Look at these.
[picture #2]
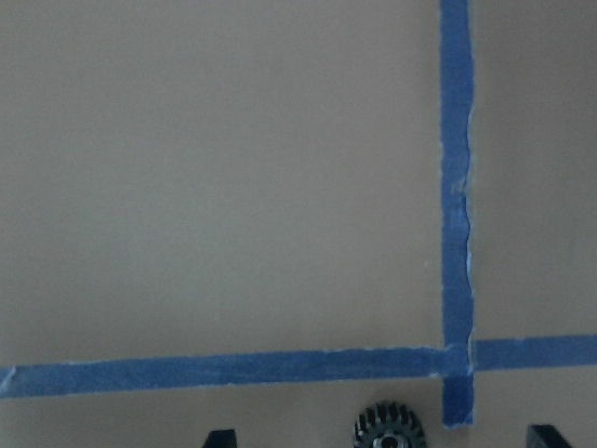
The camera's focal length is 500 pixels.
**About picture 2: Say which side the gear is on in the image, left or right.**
right

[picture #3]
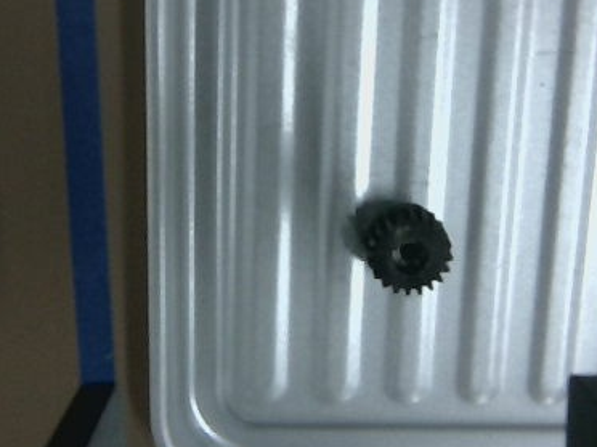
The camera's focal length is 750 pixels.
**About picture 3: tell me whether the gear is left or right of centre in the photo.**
right

